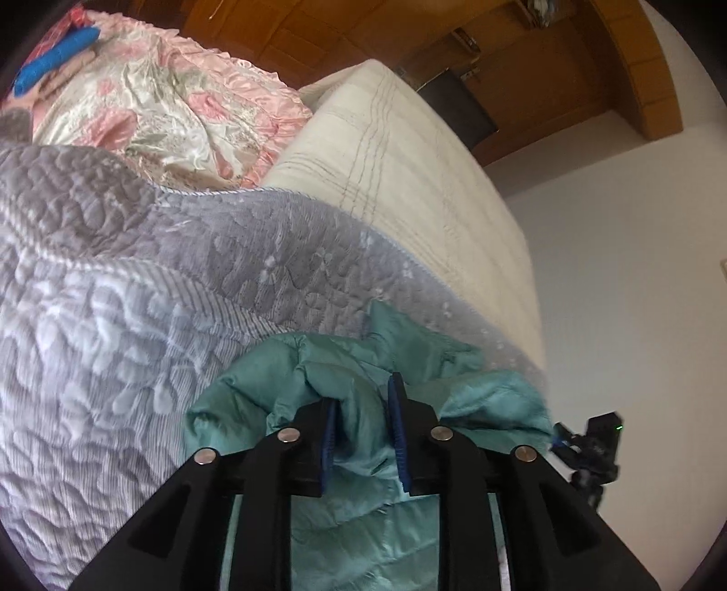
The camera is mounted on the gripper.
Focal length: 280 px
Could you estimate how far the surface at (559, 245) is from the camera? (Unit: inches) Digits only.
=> 54.8
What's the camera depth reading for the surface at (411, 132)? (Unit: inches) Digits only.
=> 20.7
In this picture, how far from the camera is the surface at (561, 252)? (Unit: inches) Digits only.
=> 53.6
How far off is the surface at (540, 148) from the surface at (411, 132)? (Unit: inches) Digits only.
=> 78.4
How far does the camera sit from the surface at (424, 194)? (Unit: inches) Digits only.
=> 18.4
